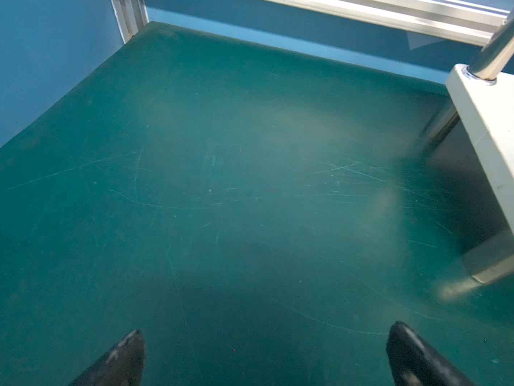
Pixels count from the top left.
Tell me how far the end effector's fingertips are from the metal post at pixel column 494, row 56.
My estimate: 28.2 cm.

